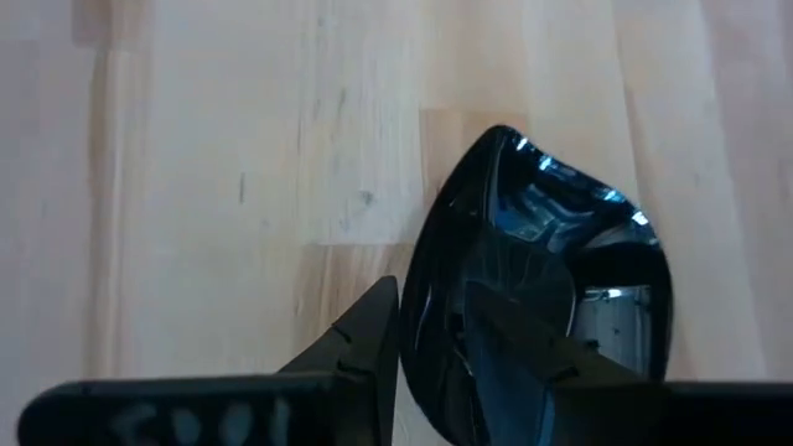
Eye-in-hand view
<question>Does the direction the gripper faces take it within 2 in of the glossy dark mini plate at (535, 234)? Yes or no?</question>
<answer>Yes</answer>
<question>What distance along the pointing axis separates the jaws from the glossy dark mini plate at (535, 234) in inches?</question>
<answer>0.9</answer>
